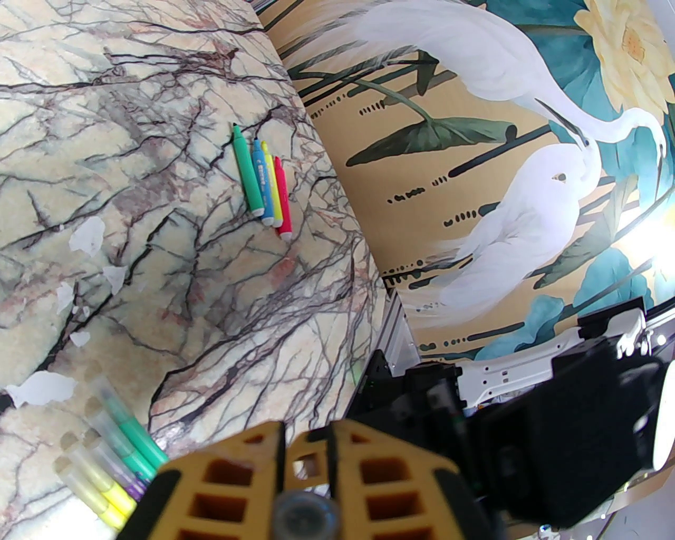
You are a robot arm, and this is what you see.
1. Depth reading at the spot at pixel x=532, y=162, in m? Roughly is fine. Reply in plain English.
The spot at pixel x=532, y=162 is at a depth of 0.56 m.
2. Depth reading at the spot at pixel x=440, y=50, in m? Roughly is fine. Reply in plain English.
The spot at pixel x=440, y=50 is at a depth of 0.55 m.
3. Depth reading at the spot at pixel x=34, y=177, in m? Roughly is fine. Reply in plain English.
The spot at pixel x=34, y=177 is at a depth of 0.18 m.
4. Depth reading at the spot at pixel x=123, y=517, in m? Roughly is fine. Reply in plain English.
The spot at pixel x=123, y=517 is at a depth of 0.15 m.
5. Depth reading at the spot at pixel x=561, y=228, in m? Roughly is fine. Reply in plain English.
The spot at pixel x=561, y=228 is at a depth of 0.58 m.
